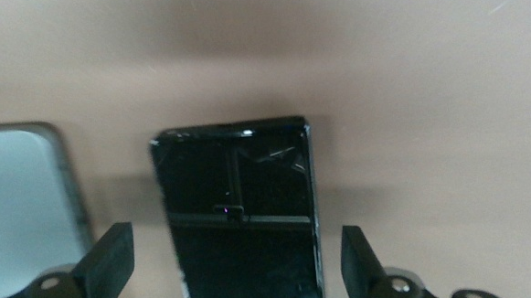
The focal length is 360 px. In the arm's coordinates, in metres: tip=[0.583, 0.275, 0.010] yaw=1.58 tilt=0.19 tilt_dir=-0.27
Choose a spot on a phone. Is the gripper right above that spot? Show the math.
Phone: at (239, 196)
Spot straight below the gripper: (242, 228)
Offset right in the image ≈ 0.000 m
Offset up in the image ≈ 0.018 m
Image right, in the arm's axes = (cos(yaw), sin(yaw)) = (cos(1.58), sin(1.58)) = (-0.009, 1.000)
Image up, in the arm's axes = (-sin(yaw), cos(yaw)) = (-1.000, -0.009)
Move = offset right * image right + offset up * image up = 0.000 * (-0.009, 1.000) + 0.018 * (-1.000, -0.009) = (-0.018, 0.000) m
Goal = tip + move = (0.583, 0.275) + (-0.018, 0.000) = (0.565, 0.275) m
Length of the move = sqrt((-0.018)^2 + 0.000^2) = 0.018 m
Lined up (within 0.02 m)? 0.018 < 0.02, so yes
